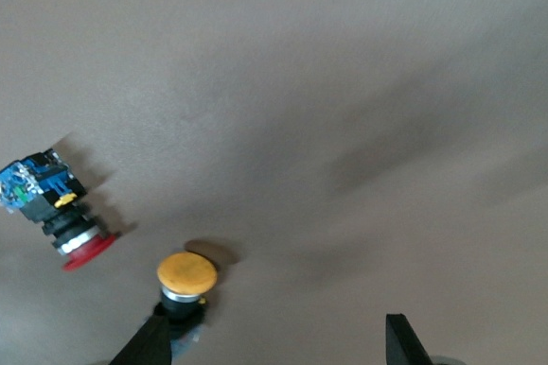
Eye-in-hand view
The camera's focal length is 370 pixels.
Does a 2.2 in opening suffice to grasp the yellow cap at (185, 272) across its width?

yes

